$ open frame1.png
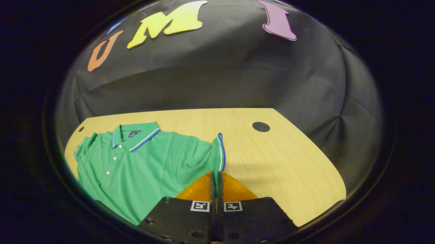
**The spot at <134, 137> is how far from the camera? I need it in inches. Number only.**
8.7

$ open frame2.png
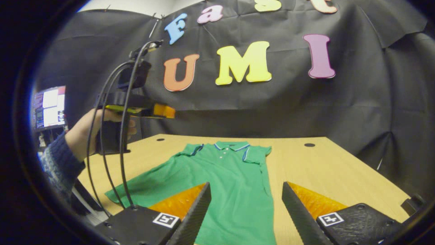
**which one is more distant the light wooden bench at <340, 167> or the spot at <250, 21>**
spot at <250, 21>

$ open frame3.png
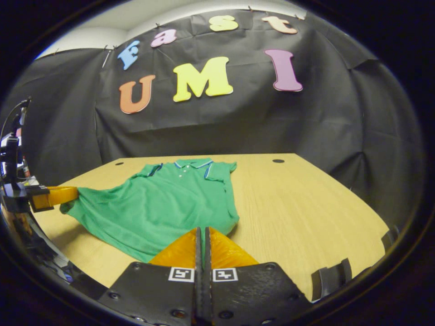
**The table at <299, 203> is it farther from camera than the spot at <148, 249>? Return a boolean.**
true

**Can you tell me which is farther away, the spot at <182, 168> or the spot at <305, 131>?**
spot at <305, 131>

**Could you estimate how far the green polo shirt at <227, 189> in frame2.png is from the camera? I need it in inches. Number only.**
13.2

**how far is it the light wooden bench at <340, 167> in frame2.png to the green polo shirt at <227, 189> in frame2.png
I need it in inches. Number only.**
14.3

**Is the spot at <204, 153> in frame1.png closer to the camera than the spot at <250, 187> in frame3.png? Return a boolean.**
true

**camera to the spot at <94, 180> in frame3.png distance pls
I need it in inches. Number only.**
18.1

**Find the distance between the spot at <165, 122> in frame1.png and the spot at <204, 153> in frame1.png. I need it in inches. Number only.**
7.6

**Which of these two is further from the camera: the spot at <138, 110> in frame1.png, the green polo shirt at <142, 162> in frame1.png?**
spot at <138, 110> in frame1.png

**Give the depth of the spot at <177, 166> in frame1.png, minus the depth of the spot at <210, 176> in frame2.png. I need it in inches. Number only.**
-9.2

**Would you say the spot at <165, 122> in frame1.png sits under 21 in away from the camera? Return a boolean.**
true

